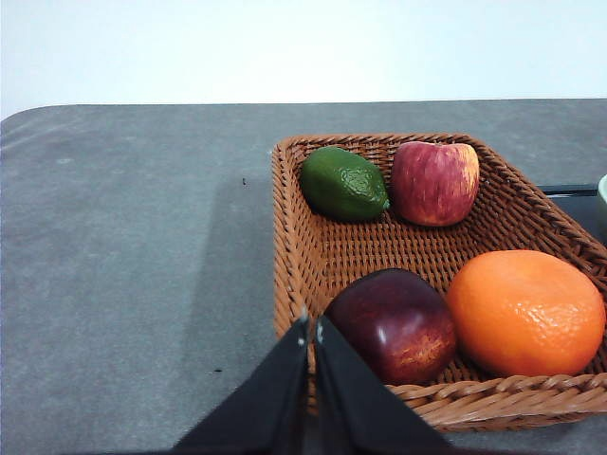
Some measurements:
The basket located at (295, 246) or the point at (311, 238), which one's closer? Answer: Comparing the point at (311, 238) with the basket located at (295, 246), the nearer to the camera is the basket located at (295, 246).
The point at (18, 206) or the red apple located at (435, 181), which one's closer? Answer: Comparing the red apple located at (435, 181) with the point at (18, 206), the nearer to the camera is the red apple located at (435, 181).
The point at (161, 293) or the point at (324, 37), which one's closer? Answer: Comparing the point at (324, 37) with the point at (161, 293), the nearer to the camera is the point at (161, 293).
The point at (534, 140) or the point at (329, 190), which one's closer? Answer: Comparing the point at (329, 190) with the point at (534, 140), the nearer to the camera is the point at (329, 190).
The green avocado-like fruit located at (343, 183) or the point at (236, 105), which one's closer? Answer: Comparing the point at (236, 105) with the green avocado-like fruit located at (343, 183), the nearer to the camera is the green avocado-like fruit located at (343, 183).
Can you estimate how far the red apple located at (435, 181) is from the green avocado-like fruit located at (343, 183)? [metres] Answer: In the real scene, the green avocado-like fruit located at (343, 183) and the red apple located at (435, 181) are separated by 0.072 m, point to point.
